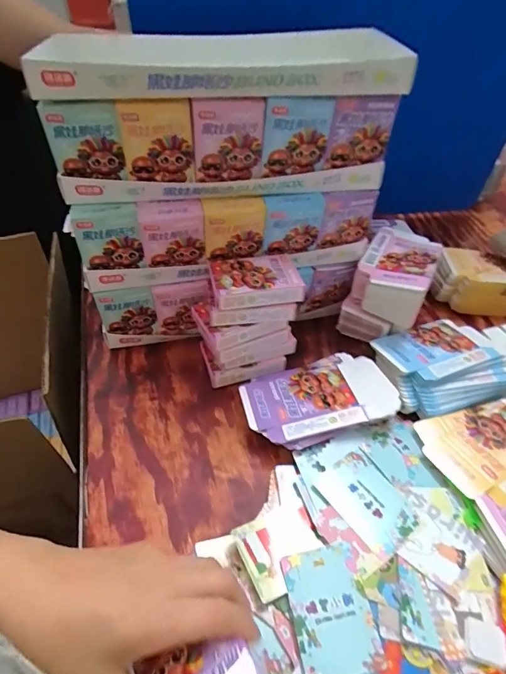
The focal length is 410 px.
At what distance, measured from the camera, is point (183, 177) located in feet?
1.352

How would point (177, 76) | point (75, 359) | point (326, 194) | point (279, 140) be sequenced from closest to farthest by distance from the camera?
1. point (177, 76)
2. point (279, 140)
3. point (326, 194)
4. point (75, 359)

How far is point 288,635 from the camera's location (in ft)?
1.037

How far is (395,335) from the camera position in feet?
1.685

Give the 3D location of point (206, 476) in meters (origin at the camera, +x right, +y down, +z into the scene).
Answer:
(-0.047, 0.144, 0.420)

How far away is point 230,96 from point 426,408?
375 millimetres

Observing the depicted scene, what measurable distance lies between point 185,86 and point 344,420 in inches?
13.70

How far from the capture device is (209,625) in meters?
0.252

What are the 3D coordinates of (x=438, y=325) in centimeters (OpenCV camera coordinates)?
(24.2, -1.5, 53.3)

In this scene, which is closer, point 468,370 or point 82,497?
point 82,497

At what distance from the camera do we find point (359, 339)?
0.557 metres

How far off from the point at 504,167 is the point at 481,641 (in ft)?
2.561

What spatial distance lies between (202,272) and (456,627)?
0.404m

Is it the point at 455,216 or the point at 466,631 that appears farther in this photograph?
the point at 455,216

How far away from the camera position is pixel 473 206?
0.811 m

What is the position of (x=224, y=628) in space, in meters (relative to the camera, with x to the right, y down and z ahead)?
(-0.018, 0.183, 0.256)

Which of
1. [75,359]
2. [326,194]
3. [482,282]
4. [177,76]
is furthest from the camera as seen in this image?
[75,359]

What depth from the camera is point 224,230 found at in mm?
433

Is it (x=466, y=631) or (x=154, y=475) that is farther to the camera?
(x=154, y=475)

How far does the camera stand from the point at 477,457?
0.410 metres

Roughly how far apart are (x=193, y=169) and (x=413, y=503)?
389mm

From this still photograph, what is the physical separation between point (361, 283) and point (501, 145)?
1.474 feet

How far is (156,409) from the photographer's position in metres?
0.476
